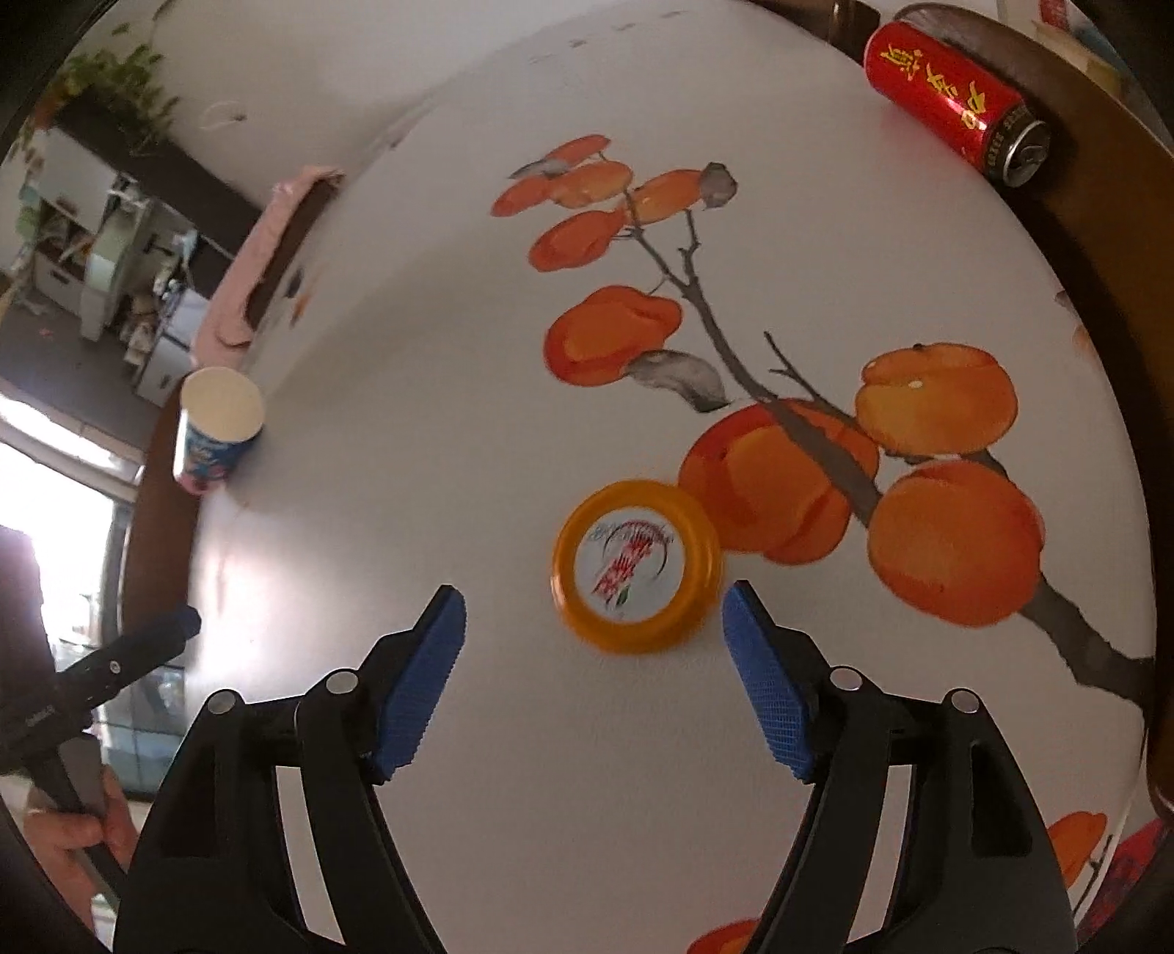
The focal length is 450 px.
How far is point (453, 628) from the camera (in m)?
0.103
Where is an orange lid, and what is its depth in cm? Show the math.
Location: (637, 568)
Endpoints: (630, 652), (645, 480)
Apparent size = √((645 - 630)² + (652 - 480)²) = 173 px
Real size ≈ 5.6 cm
Distance = focal length · real size / apparent size = 450 · 5.6 / 173 = 14.6 cm
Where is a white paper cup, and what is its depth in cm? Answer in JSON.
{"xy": [221, 405], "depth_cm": 31.0}
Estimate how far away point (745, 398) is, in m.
0.150
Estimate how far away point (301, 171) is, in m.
0.577
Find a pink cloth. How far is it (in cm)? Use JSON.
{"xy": [221, 339], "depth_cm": 50.7}
